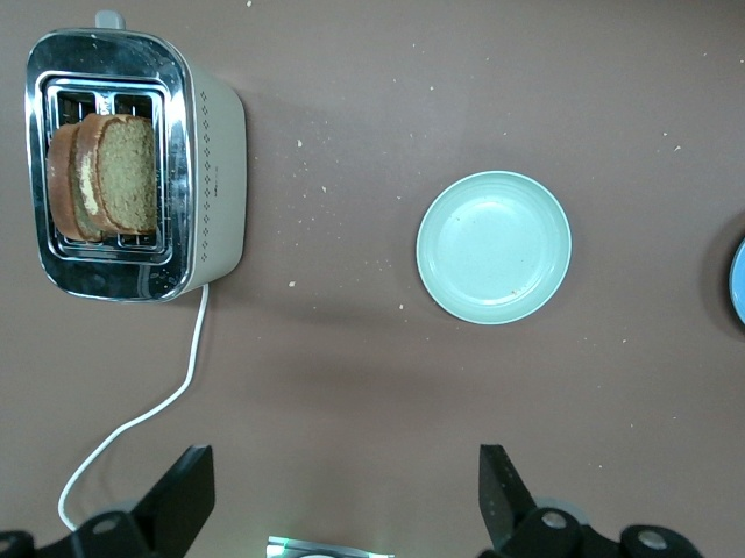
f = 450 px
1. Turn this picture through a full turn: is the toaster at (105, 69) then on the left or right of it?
Left.
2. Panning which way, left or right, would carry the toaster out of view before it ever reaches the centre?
Right.
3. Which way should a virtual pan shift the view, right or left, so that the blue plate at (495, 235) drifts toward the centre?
Right.
